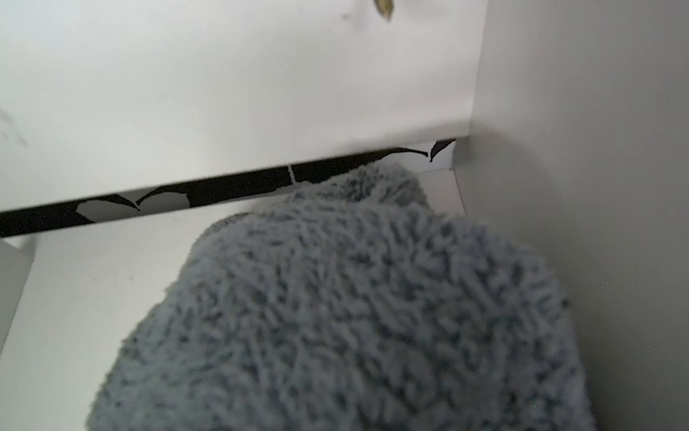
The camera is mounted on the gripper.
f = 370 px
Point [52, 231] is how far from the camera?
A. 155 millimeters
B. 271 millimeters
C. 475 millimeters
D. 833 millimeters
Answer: A. 155 millimeters
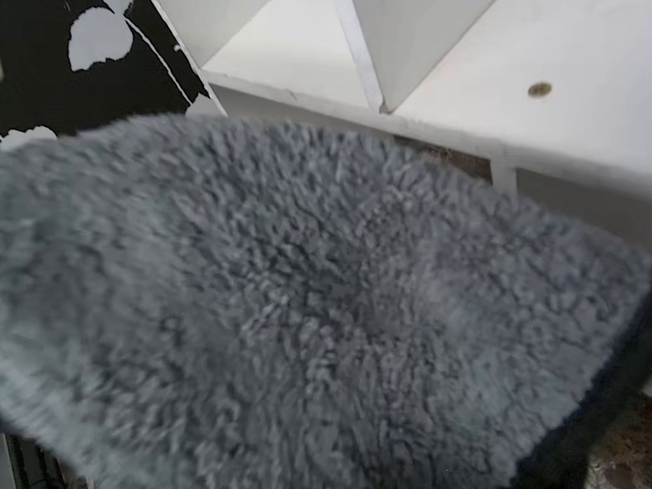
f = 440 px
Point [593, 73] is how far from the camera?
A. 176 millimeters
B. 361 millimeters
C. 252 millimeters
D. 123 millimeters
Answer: A. 176 millimeters
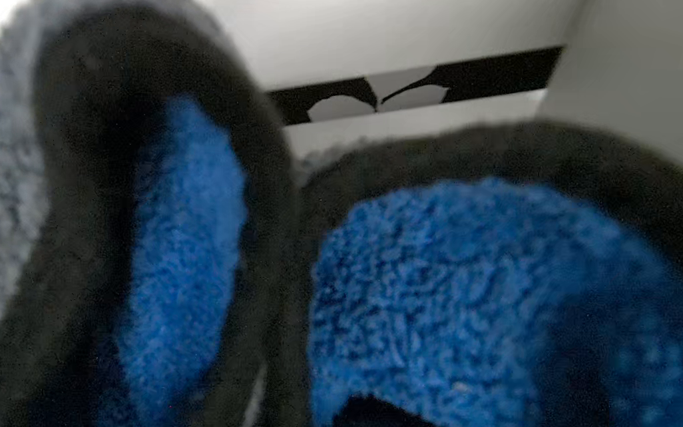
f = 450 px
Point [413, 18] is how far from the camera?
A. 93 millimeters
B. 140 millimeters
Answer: A. 93 millimeters
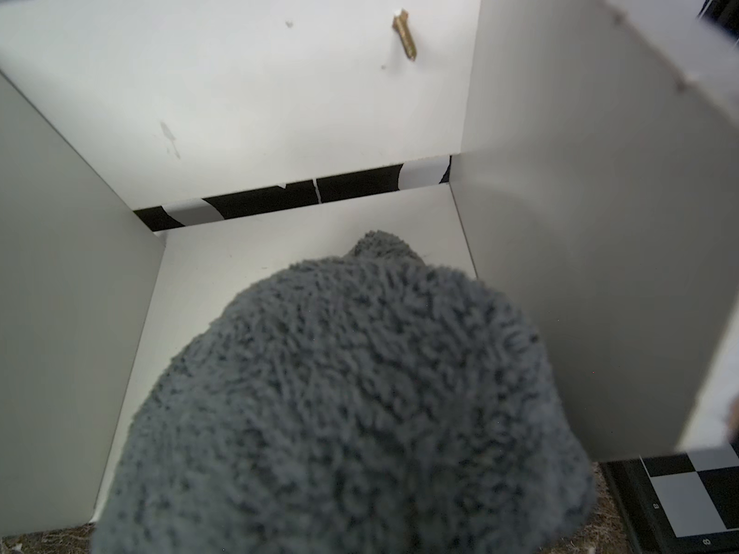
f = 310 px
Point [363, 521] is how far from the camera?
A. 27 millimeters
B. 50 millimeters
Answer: B. 50 millimeters
